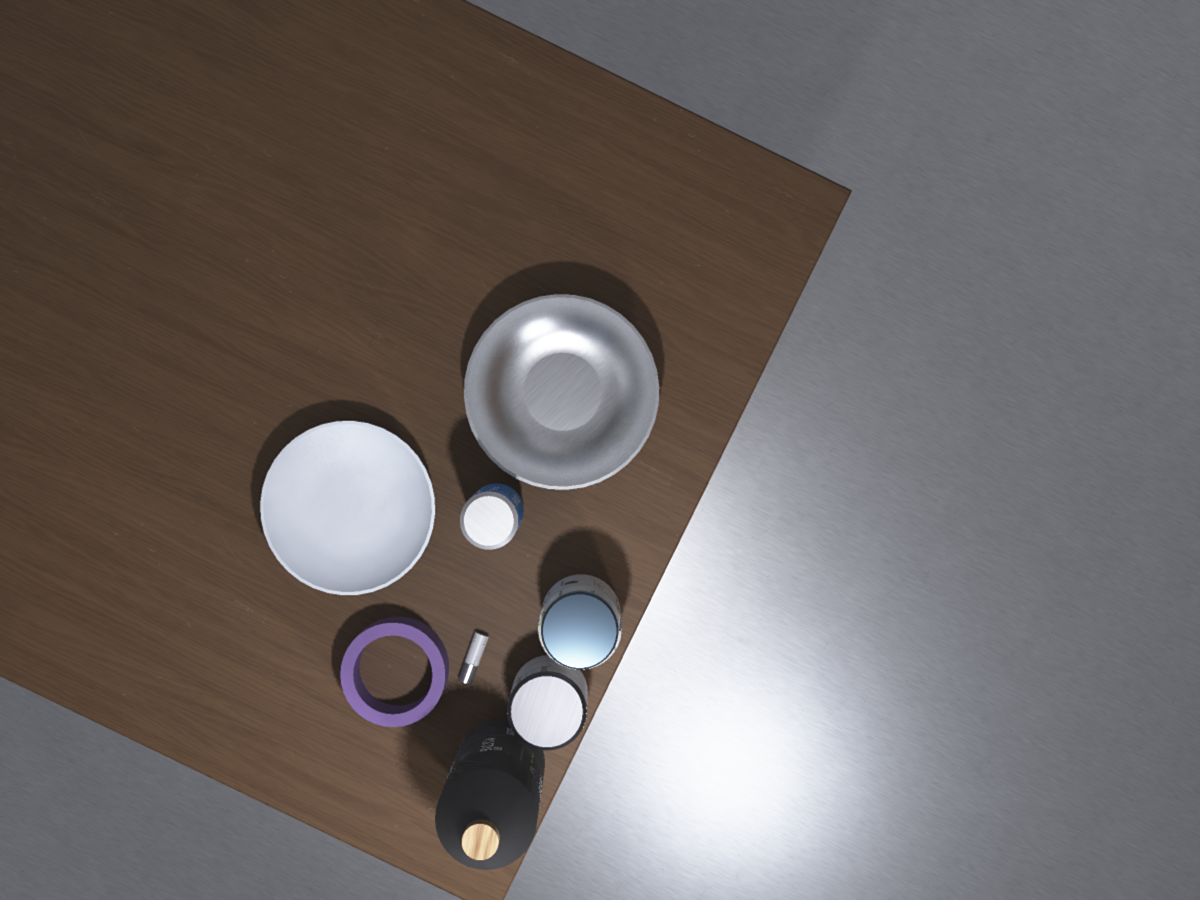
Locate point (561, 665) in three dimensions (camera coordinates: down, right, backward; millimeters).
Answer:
(205, -37, -1785)

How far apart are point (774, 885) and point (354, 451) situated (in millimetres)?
1185

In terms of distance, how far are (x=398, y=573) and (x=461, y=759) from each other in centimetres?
20.7

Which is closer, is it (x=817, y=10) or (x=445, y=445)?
(x=445, y=445)

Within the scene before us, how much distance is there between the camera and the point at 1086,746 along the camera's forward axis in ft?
8.849

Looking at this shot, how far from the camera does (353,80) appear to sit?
1821mm

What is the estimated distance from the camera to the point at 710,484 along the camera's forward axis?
2682 mm

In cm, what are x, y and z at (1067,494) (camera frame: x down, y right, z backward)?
(6.4, 66.8, -268.3)

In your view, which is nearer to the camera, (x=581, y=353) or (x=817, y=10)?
(x=581, y=353)

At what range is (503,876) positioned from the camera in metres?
1.852

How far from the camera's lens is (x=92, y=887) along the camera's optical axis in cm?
270.6

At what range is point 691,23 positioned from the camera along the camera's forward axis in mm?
2656

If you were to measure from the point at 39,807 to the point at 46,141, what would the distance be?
122.8 cm

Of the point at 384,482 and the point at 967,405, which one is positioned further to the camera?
the point at 967,405

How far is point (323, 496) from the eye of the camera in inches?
72.17

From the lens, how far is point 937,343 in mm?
2674

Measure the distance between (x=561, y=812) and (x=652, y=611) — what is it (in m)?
0.319
